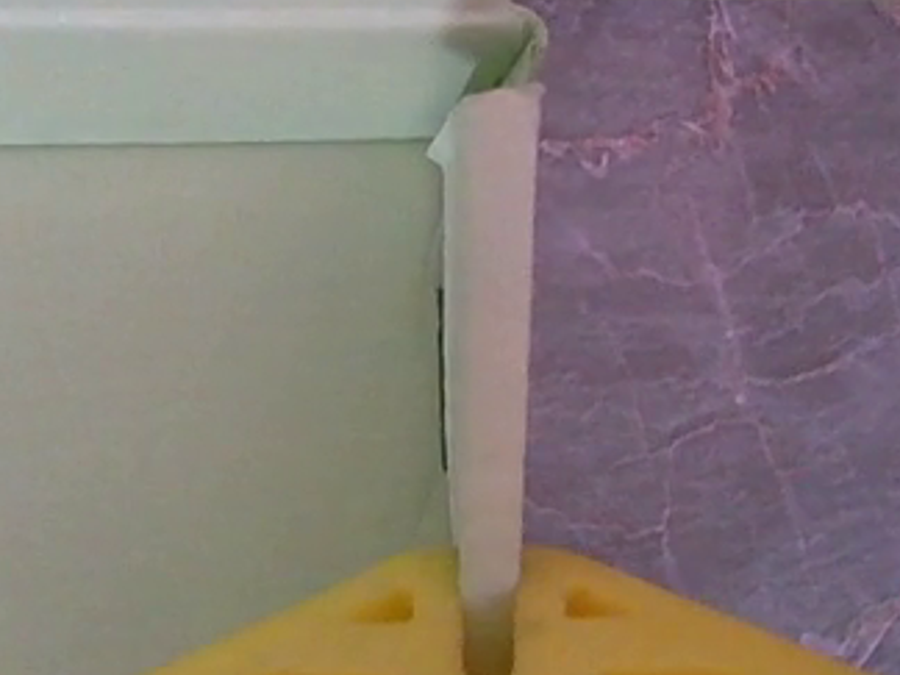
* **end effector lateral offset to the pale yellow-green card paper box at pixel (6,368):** left: 4.8 centimetres
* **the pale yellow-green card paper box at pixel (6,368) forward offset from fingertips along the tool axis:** 2.0 centimetres
